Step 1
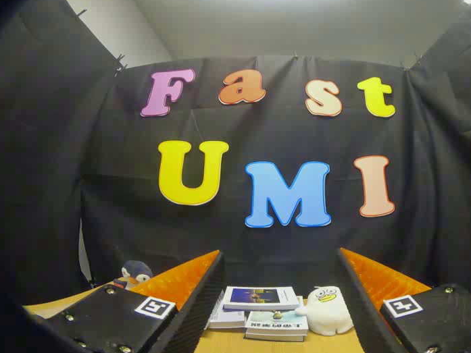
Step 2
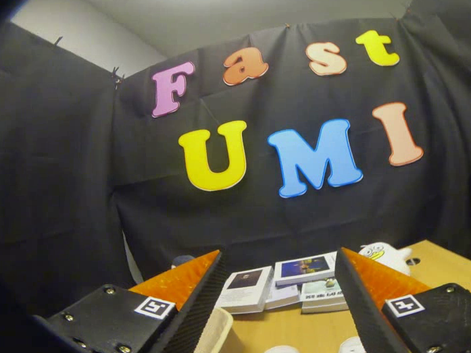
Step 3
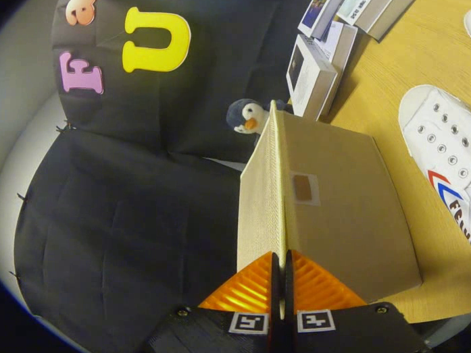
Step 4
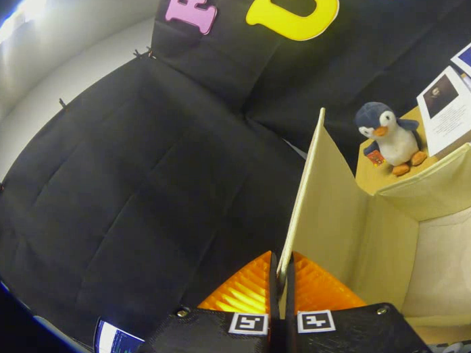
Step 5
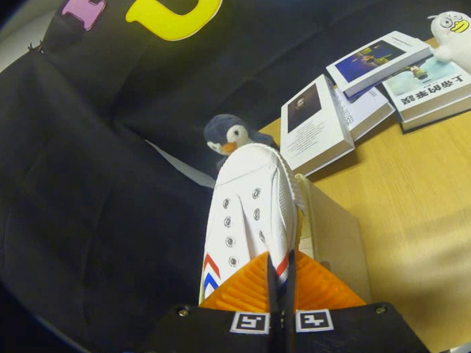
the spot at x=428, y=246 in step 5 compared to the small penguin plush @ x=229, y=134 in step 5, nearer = The spot at x=428, y=246 in step 5
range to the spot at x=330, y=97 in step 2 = 871 mm
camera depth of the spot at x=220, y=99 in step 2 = 1048 mm
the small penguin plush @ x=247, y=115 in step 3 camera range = 555 mm
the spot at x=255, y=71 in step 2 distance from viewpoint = 996 mm
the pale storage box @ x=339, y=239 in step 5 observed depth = 240 mm
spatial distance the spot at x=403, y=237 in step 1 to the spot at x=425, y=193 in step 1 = 262 mm
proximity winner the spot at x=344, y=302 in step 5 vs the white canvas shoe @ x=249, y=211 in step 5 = The spot at x=344, y=302 in step 5
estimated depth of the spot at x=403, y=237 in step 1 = 764 mm
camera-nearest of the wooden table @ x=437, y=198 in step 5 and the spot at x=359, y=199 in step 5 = The wooden table @ x=437, y=198 in step 5
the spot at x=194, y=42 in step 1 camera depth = 2058 mm
